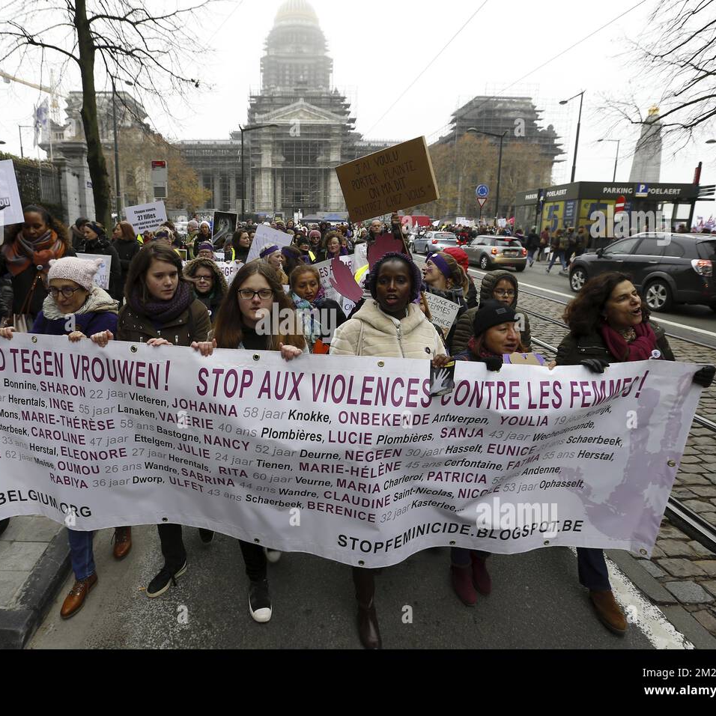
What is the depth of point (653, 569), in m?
3.20
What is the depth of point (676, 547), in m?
3.40
